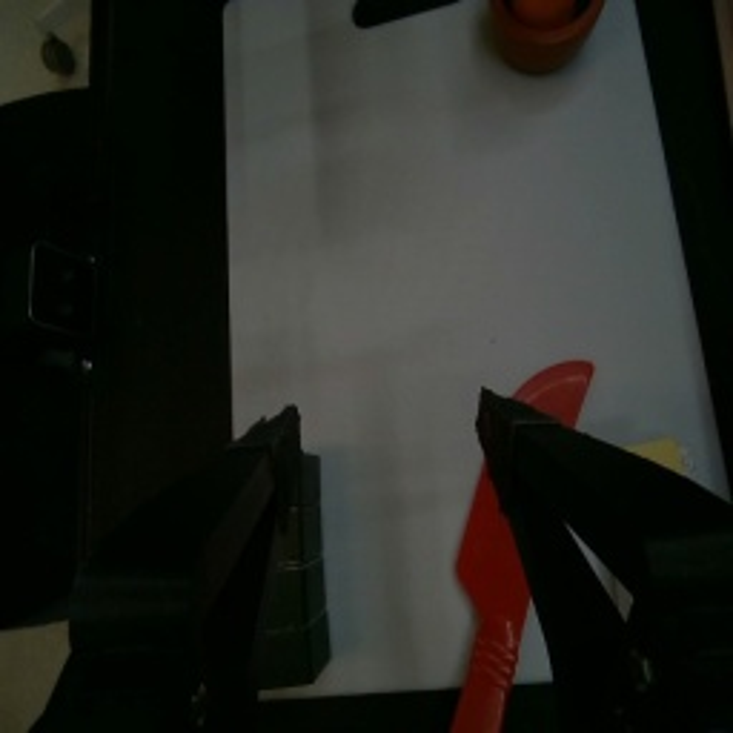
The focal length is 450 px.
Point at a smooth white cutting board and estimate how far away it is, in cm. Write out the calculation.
Location: (419, 221)
Opposite edges: (237, 364), (684, 279)
Size in the image = √((684 − 237)² + (364 − 279)²) = 455 px
True size ≈ 28.2 cm
Distance = focal length × true size / size in the image = 450 × 28.2 / 455 = 27.9 cm
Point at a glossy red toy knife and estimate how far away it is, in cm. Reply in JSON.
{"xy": [491, 565], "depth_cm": 25.4}
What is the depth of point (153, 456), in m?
0.302
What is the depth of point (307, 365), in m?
0.291
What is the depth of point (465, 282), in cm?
28.6
